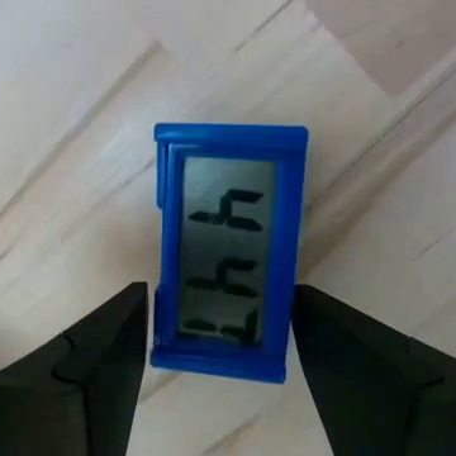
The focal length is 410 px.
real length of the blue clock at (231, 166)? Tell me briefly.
The longest visible dimension of the blue clock at (231, 166) is 5.9 cm.
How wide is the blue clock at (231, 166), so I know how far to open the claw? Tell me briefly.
A grasp on the blue clock at (231, 166) requires a jaw opening of about 3.1 cm.
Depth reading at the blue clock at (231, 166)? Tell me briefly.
Looking through the camera, the blue clock at (231, 166) is about 9.5 cm away.
